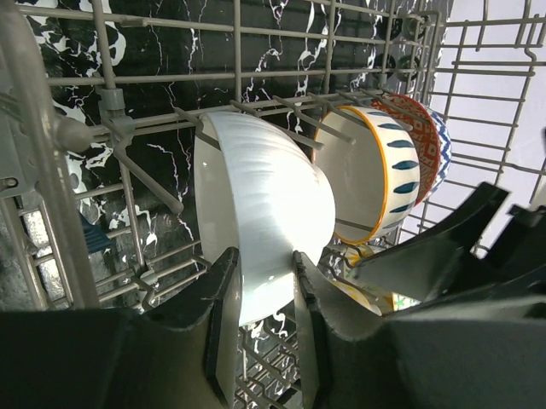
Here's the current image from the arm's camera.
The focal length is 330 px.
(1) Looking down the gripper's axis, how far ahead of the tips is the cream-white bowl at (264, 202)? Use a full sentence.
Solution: For the fingertips to be even with the cream-white bowl at (264, 202), the arm must advance 1.2 cm.
